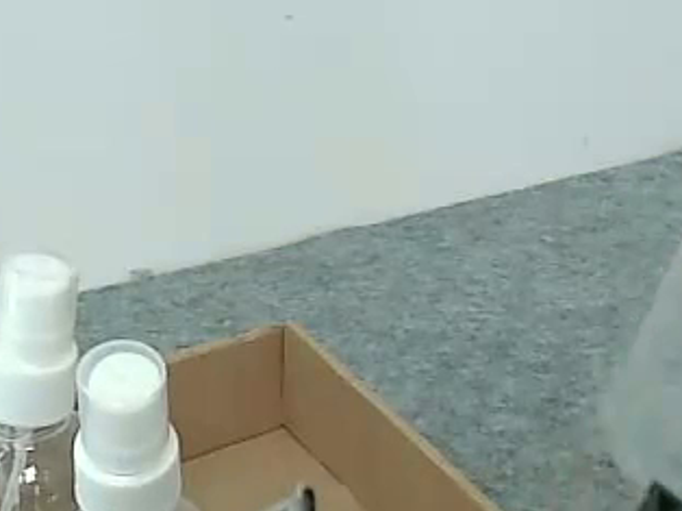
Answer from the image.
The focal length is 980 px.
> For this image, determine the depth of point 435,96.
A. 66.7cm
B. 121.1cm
A. 66.7cm
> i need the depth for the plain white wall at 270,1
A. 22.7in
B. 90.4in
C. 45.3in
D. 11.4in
A. 22.7in
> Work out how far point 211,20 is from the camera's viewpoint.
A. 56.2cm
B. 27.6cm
A. 56.2cm
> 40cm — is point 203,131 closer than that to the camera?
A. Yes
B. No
B. No
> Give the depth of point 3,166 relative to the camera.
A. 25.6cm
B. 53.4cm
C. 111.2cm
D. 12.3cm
B. 53.4cm
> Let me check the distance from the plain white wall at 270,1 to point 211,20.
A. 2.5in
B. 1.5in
B. 1.5in
